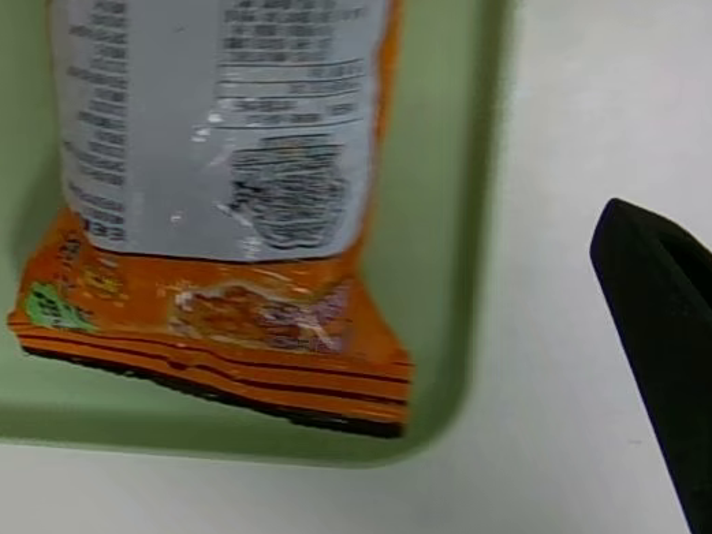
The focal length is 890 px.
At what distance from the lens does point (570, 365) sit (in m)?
0.274

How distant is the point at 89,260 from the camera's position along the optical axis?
214 mm

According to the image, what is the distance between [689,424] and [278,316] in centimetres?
12.0

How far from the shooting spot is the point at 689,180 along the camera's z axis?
25.2cm

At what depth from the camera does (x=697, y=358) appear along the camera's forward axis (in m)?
0.109

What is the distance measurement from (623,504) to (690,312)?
200 millimetres

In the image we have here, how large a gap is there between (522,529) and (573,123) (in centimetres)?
13.2

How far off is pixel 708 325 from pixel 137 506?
23.2 centimetres

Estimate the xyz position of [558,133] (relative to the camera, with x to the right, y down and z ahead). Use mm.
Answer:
(50, -35, 247)

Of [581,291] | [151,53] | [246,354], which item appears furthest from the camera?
[581,291]

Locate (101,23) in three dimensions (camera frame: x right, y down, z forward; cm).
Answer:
(-5.3, -5.1, 17.9)

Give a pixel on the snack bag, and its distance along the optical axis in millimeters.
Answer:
(223, 43), 181 millimeters

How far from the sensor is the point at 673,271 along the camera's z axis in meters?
0.116

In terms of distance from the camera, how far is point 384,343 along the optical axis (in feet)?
0.751

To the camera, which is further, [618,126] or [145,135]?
[618,126]

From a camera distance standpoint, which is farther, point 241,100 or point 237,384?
point 237,384

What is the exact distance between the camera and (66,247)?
0.725 feet

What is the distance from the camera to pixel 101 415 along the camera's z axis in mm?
278
